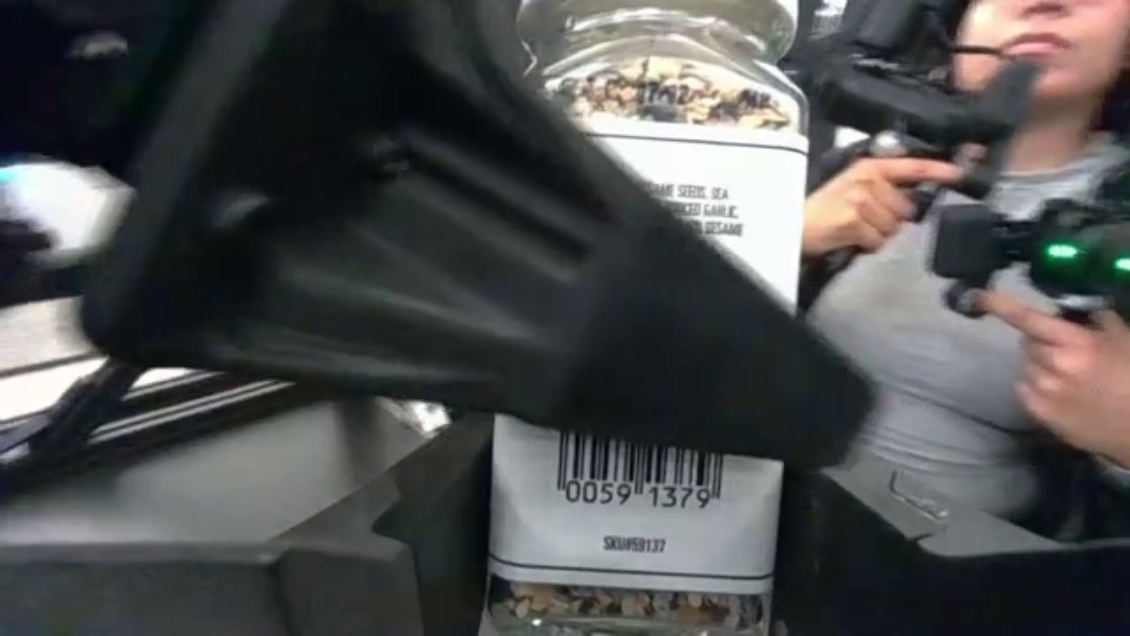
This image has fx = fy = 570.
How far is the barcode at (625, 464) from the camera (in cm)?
8.0
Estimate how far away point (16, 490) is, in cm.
36.7
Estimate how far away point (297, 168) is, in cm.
5.8
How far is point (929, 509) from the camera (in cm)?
6.4
